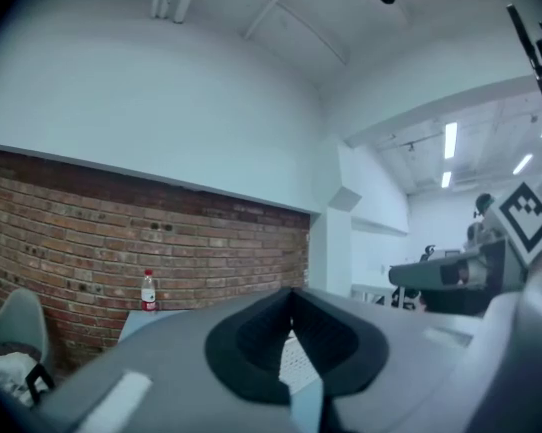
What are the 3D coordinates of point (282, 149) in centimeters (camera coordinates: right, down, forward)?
(8.0, -50.3, 107.0)

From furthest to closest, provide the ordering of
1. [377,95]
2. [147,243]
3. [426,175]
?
1. [426,175]
2. [377,95]
3. [147,243]

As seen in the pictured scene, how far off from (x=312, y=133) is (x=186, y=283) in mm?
1576

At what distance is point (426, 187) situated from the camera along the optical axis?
3830 millimetres

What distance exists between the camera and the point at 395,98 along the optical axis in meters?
0.806

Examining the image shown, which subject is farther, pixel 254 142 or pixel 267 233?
pixel 267 233

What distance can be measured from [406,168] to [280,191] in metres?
4.296

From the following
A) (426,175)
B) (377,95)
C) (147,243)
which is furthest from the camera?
(426,175)

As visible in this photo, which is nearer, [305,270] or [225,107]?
[225,107]

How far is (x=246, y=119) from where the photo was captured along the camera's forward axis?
0.918 metres

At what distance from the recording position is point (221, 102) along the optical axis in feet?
2.710

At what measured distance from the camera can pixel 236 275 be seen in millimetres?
910

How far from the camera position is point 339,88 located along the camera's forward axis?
130.4cm

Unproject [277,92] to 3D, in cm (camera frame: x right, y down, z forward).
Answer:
(3.4, -111.4, 112.8)

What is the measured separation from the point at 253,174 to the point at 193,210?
41.0cm

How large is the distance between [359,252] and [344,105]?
182.3 cm

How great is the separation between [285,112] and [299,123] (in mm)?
169

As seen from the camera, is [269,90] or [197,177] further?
[269,90]

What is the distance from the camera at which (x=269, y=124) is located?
102.9 centimetres

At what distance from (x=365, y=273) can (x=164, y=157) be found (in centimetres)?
231.6

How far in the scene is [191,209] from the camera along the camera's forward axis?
81.4 centimetres

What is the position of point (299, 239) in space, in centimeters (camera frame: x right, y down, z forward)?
(23.8, 19.5, 124.4)

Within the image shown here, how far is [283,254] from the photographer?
1.134 meters
